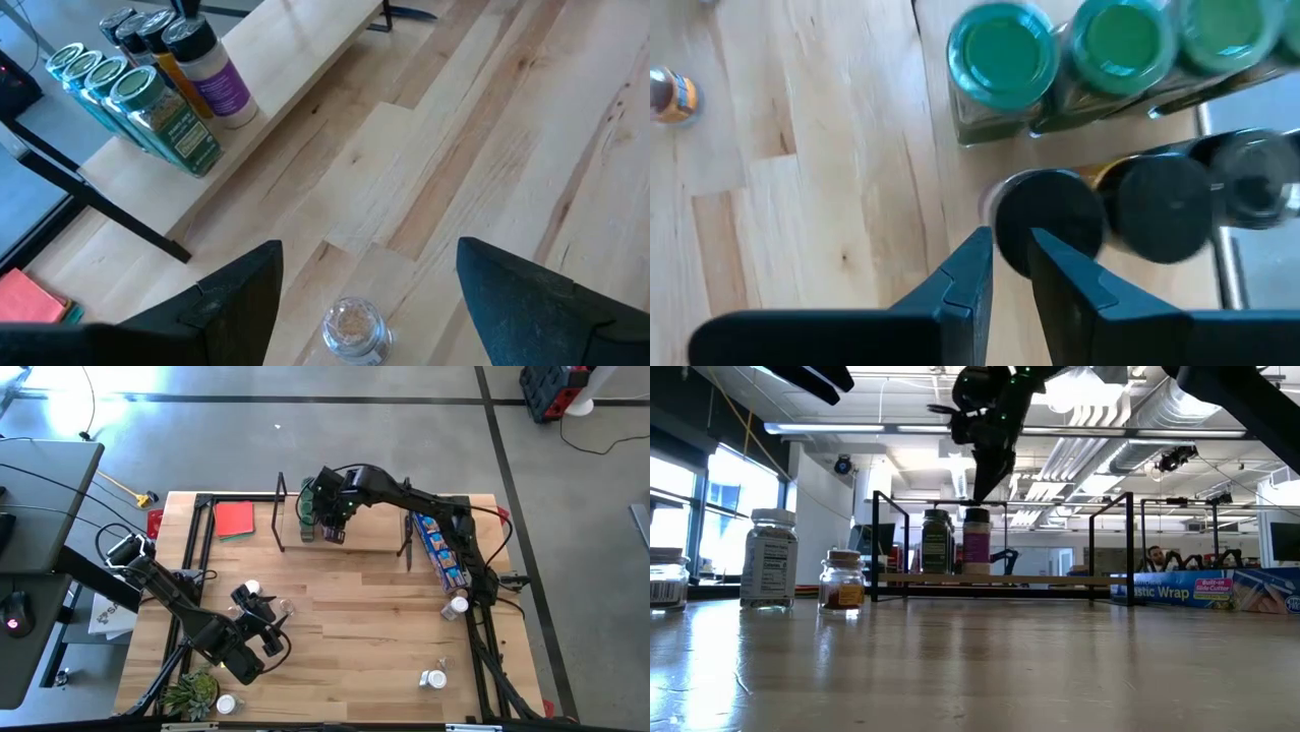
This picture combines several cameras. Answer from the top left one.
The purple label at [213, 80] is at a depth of 35.6 cm.
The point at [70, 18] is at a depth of 328.2 cm.
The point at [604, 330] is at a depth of 5.5 cm.
